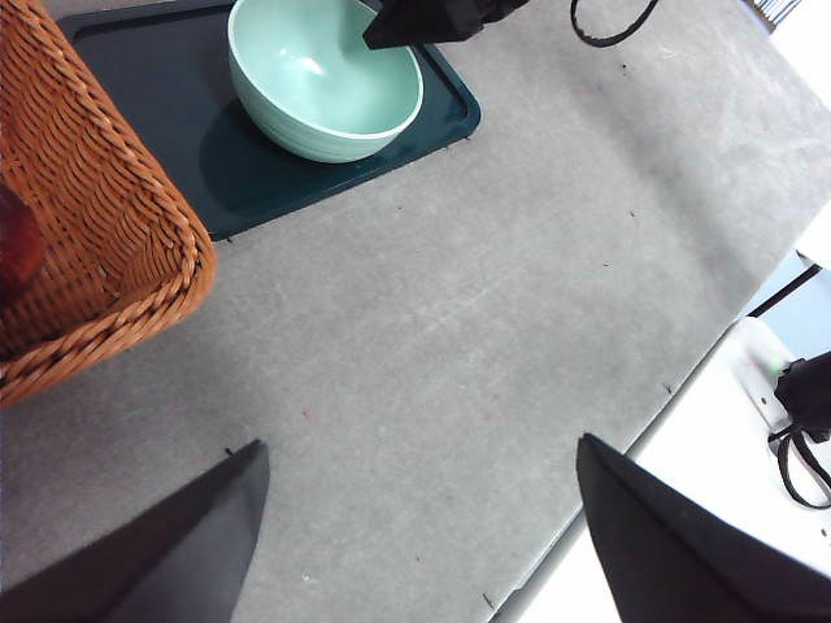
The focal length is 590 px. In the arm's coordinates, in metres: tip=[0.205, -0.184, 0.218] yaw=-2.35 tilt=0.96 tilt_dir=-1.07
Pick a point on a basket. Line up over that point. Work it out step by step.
Basket: pixel (90, 196)
Where the gripper would land: (270, 577)
Gap right in the image ≈ -0.114 m
Gap up in the image ≈ 0.159 m
Image right, in the arm's axes = (cos(yaw), sin(yaw)) = (cos(-2.35), sin(-2.35)) = (-0.703, -0.711)
Image up, in the arm's axes = (-sin(yaw), cos(yaw)) = (0.711, -0.703)
Move = gap right × image right + gap up × image up = -0.114 × (-0.703, -0.711) + 0.159 × (0.711, -0.703) = (0.193, -0.031) m
New position = tip + move = (0.205, -0.184) + (0.193, -0.031) = (0.398, -0.215) m
Length of the move = √(0.193² + (-0.031)²) = 0.195 m
Already lined up (within 0.02 m)? 0.195 ≥ 0.02, so no
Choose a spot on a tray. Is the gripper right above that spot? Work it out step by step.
Tray: pixel (448, 109)
Where the gripper would land: (270, 577)
Gap right in the image ≈ 0.093 m
Gap up in the image ≈ 0.342 m
Image right, in the arm's axes = (cos(yaw), sin(yaw)) = (cos(-2.35), sin(-2.35)) = (-0.703, -0.711)
Image up, in the arm's axes = (-sin(yaw), cos(yaw)) = (0.711, -0.703)
Move = gap right × image right + gap up × image up = 0.093 × (-0.703, -0.711) + 0.342 × (0.711, -0.703) = (0.178, -0.307) m
New position = tip + move = (0.205, -0.184) + (0.178, -0.307) = (0.383, -0.491) m
Length of the move = √(0.178² + (-0.307)²) = 0.355 m
Lined up (within 0.02 m)? 0.355 ≥ 0.02, so no
